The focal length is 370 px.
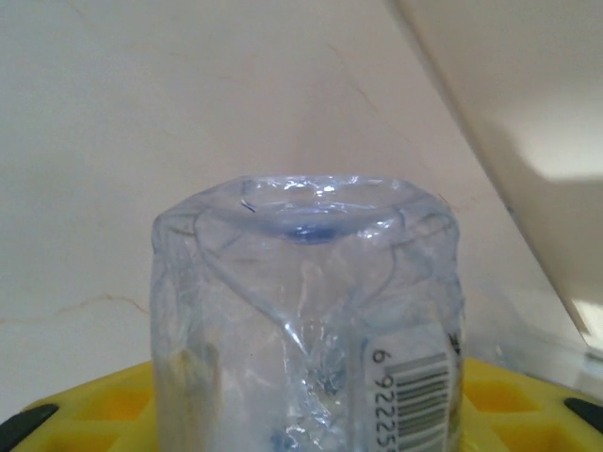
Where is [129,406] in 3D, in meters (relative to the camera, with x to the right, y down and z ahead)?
(-0.034, 0.036, 0.073)

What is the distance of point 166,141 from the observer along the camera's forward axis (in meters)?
0.214

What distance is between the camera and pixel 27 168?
0.589 feet

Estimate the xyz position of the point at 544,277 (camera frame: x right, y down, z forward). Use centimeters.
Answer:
(33.7, 7.2, 51.1)

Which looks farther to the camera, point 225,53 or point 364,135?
point 364,135

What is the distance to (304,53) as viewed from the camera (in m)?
0.261

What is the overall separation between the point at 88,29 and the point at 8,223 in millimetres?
105

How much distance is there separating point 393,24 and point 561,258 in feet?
1.308

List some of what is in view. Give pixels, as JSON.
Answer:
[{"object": "close-up bottle", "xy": [312, 311]}]

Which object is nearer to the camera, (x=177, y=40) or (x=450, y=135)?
(x=177, y=40)

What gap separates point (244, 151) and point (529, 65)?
255 millimetres

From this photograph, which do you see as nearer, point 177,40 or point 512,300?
point 177,40

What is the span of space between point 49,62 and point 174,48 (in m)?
0.064

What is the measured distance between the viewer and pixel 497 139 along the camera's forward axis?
39.5 centimetres

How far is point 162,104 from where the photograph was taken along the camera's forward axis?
0.692 ft

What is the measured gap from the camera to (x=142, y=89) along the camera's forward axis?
204mm

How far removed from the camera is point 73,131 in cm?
18.8

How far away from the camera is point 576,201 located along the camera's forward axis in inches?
15.85
